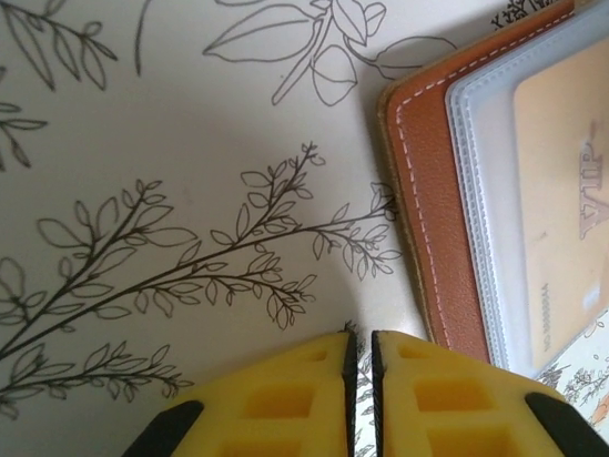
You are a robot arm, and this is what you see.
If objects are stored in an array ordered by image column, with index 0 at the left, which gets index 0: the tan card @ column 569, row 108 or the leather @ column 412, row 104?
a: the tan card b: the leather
b
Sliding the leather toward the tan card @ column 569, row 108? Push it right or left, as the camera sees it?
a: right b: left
a
